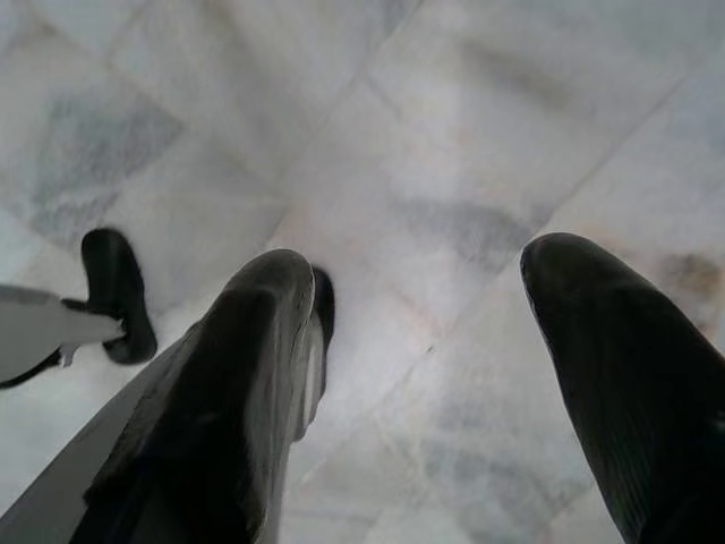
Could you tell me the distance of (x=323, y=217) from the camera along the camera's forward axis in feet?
2.035

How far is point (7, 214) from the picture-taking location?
2.021ft

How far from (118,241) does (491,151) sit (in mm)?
509

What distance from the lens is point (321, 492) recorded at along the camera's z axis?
660mm

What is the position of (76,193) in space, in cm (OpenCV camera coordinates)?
(-38.6, -9.2, 61.3)

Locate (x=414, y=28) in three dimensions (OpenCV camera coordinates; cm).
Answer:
(6.5, -30.1, 59.2)

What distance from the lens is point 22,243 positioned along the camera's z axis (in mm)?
622

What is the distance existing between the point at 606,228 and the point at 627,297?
2.064 feet

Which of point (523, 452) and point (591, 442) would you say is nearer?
point (591, 442)

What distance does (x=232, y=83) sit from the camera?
0.600 m

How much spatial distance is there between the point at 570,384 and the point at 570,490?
71.9cm

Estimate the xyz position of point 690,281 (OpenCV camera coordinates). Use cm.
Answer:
(45.6, 2.8, 63.7)

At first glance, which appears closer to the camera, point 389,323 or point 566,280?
point 566,280

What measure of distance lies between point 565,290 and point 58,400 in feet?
2.470

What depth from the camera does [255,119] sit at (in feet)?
1.987

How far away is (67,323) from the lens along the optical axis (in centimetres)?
44.3

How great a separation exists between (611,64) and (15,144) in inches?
31.17

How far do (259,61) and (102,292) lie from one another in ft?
1.177

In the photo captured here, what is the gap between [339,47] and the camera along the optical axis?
0.595 m

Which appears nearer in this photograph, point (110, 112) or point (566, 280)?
point (566, 280)

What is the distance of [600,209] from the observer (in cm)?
62.2
